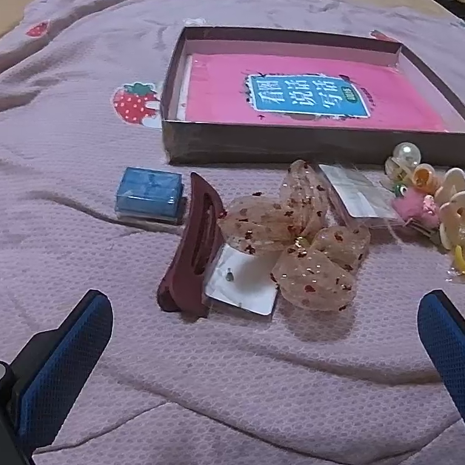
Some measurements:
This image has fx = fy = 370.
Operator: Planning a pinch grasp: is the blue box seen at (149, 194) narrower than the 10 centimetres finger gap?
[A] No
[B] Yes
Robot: B
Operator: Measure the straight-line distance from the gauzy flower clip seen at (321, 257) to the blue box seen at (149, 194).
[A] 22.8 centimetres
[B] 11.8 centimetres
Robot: B
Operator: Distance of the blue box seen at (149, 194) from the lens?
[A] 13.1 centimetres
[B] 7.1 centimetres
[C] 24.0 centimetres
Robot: C
